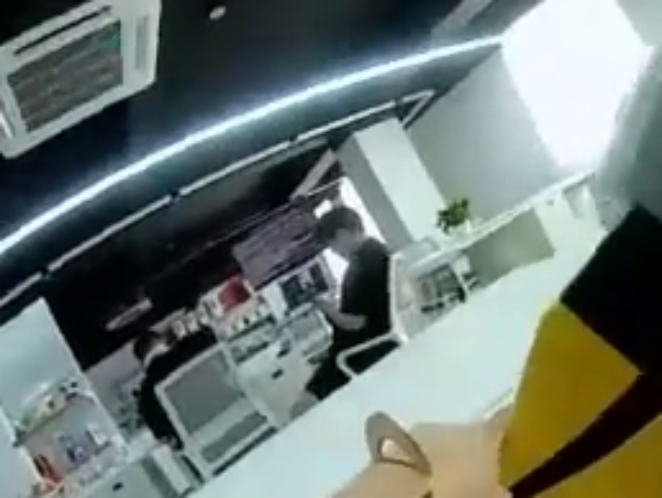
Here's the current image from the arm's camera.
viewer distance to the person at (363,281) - 246.3 cm.
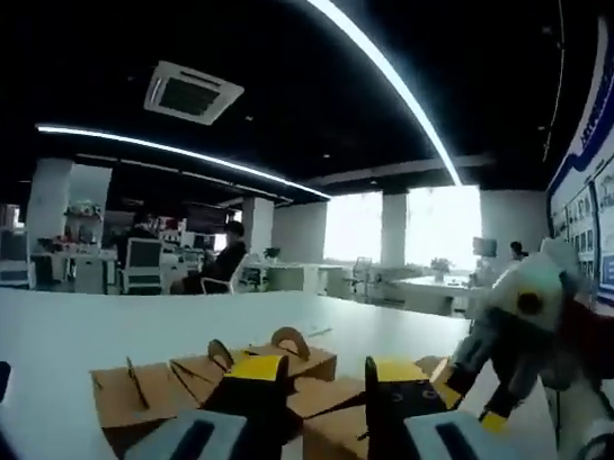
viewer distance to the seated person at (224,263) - 227.5 cm.
